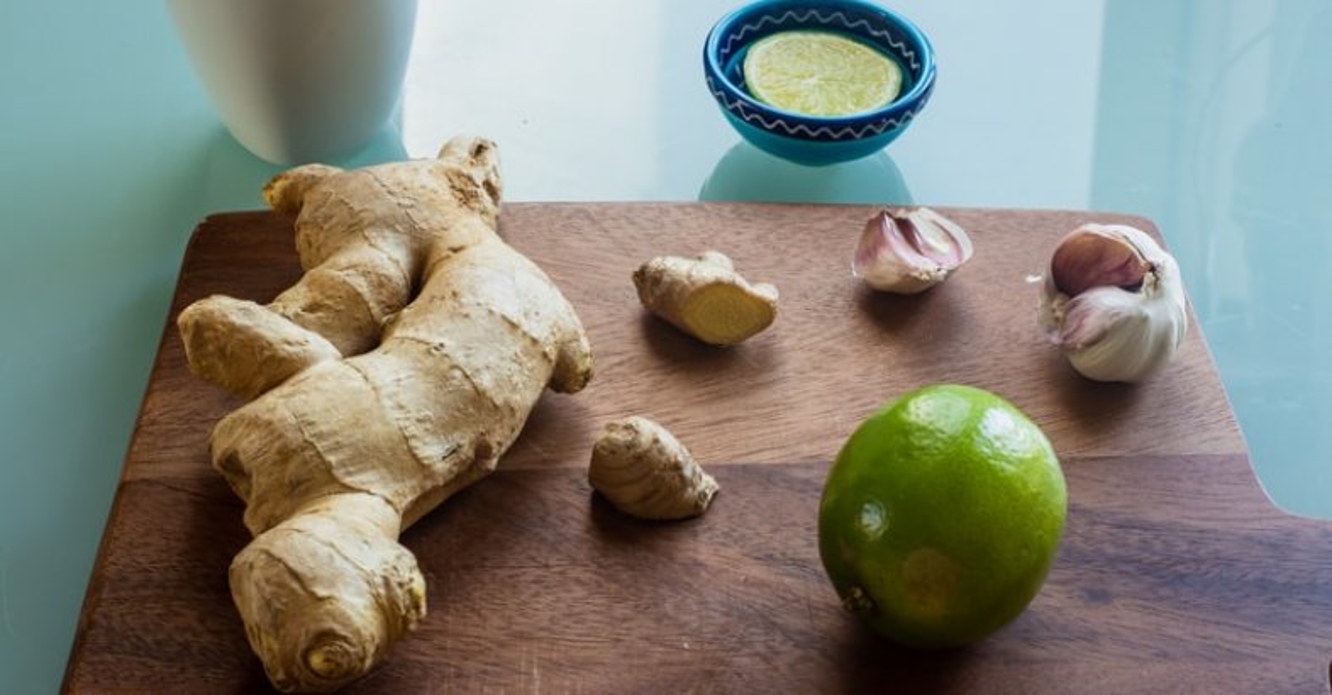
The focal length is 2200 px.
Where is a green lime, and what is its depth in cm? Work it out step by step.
Position in the image: (941, 517)
Endpoints: (887, 636), (999, 399)
Apparent size = sqrt((999 - 887)**2 + (636 - 399)**2) = 262 px
Physical size ~ 6.1 cm
Depth = focal length * physical size / apparent size = 2200 * 6.1 / 262 = 51.2 cm
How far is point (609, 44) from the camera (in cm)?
74.5
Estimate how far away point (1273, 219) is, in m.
0.703
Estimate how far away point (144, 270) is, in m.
0.651
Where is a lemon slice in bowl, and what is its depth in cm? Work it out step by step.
Position in the image: (821, 73)
Endpoints: (743, 66), (900, 83)
Apparent size = sqrt((900 - 743)**2 + (83 - 66)**2) = 158 px
Physical size ~ 4.8 cm
Depth = focal length * physical size / apparent size = 2200 * 4.8 / 158 = 66.8 cm
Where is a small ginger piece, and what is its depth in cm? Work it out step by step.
Position in the image: (705, 297)
Endpoints: (634, 275), (775, 317)
Apparent size = sqrt((775 - 634)**2 + (317 - 275)**2) = 147 px
Physical size ~ 4.0 cm
Depth = focal length * physical size / apparent size = 2200 * 4.0 / 147 = 59.9 cm
